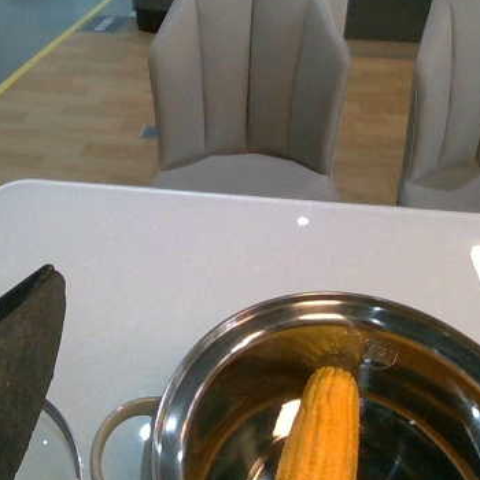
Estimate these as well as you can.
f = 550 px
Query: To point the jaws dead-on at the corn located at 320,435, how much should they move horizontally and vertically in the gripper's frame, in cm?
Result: 4 centimetres right, 23 centimetres down
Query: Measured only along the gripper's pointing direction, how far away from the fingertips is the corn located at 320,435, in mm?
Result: 131 millimetres
